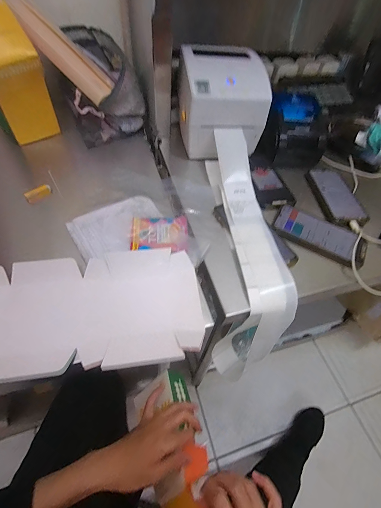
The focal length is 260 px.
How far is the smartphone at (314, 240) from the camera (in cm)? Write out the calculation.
Opposite edges: (275, 216), (365, 257)
True span across the view ~ 18.6 cm
Apparent span = sqrt((365 - 275)**2 + (257 - 216)**2) = 99 px
Depth = focal length * true span / apparent span = 260 * 18.6 / 99 = 48.8 cm
